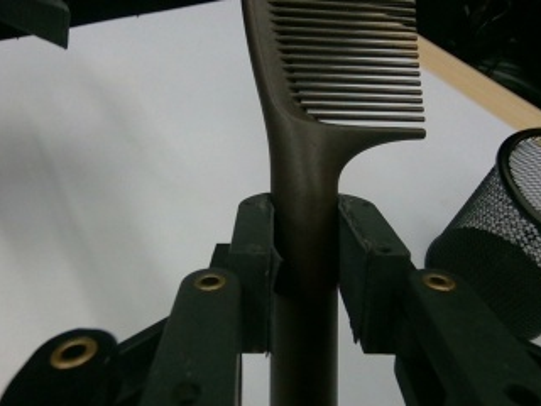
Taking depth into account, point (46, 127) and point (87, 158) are 5.3 cm apart.
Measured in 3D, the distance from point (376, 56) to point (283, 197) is 4.9 cm.
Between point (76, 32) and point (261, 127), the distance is 24.2 cm.
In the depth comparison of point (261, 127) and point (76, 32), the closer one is point (261, 127).
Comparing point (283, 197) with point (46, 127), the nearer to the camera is point (283, 197).
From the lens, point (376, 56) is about 10.2 cm away.
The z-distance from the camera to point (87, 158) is 28.6 cm.
